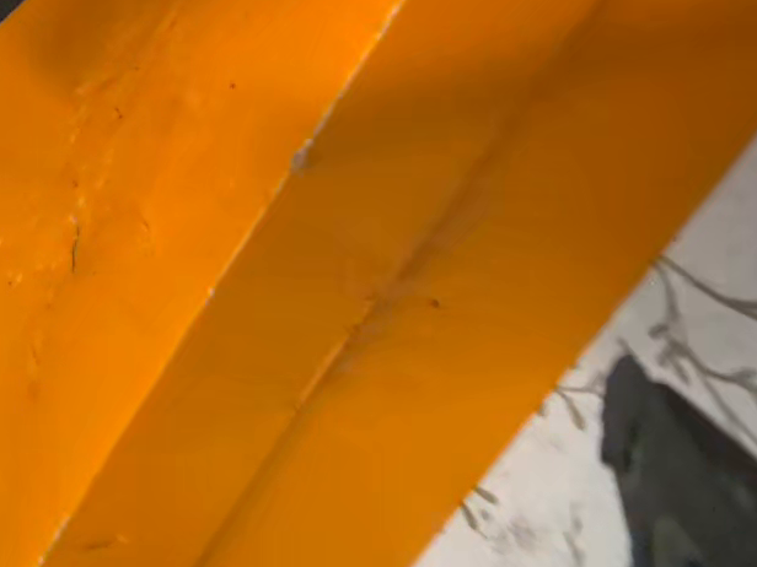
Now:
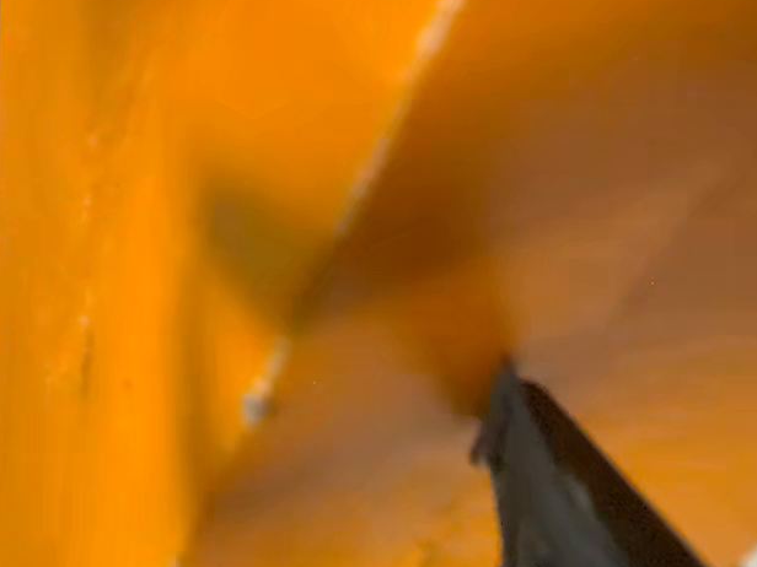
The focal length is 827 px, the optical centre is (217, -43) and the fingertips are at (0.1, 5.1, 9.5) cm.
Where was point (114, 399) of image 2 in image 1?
[125, 243]
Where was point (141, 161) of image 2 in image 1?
[150, 81]
